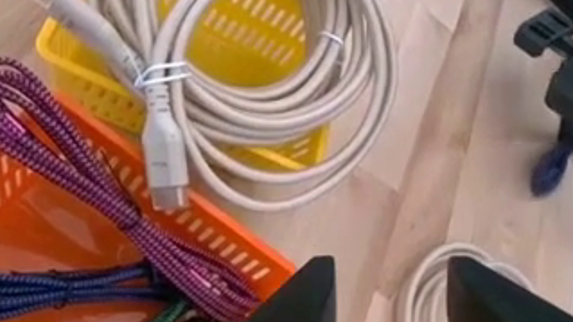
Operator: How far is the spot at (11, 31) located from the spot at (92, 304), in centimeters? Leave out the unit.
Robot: 15.5
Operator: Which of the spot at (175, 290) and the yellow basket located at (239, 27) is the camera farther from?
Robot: yellow basket located at (239, 27)
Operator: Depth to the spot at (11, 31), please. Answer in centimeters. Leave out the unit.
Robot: 33.2
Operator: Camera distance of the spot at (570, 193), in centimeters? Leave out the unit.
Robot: 53.2
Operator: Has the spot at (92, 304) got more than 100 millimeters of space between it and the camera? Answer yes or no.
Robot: yes
